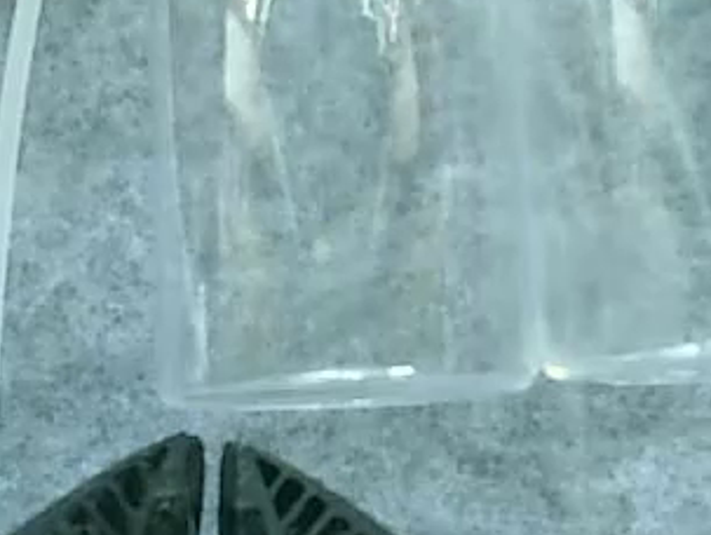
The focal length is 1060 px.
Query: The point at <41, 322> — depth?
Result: 14 cm
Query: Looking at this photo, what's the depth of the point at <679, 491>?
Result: 14 cm
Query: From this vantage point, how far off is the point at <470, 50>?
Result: 15 cm
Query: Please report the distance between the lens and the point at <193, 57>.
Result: 14 cm
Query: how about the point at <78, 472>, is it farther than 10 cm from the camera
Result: yes
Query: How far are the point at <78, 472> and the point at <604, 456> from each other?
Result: 7 cm
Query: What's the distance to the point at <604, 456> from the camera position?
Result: 14 cm
